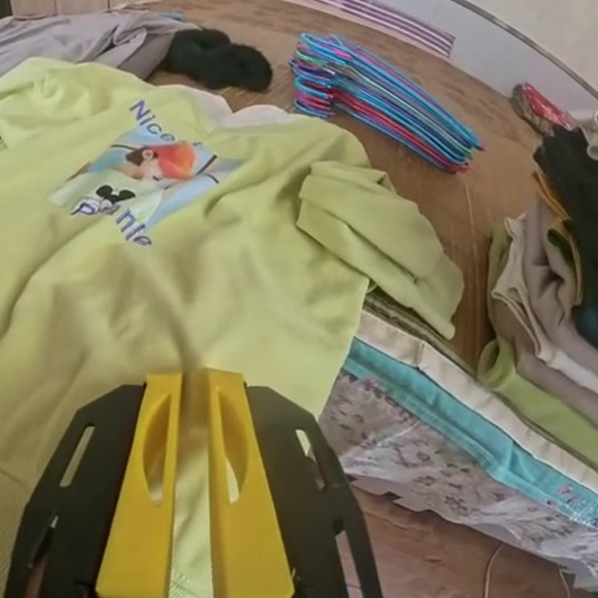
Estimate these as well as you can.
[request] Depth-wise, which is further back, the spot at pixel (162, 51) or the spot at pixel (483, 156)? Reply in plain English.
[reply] It's the spot at pixel (483, 156).
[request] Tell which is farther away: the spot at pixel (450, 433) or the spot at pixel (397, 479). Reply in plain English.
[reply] Looks like the spot at pixel (397, 479).
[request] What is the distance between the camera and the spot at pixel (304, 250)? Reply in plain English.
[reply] The camera is 459 mm from the spot at pixel (304, 250).
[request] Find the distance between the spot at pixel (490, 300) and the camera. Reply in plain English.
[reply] It's about 566 mm away.
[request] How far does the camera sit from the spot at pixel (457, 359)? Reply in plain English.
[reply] I'd say 492 mm.
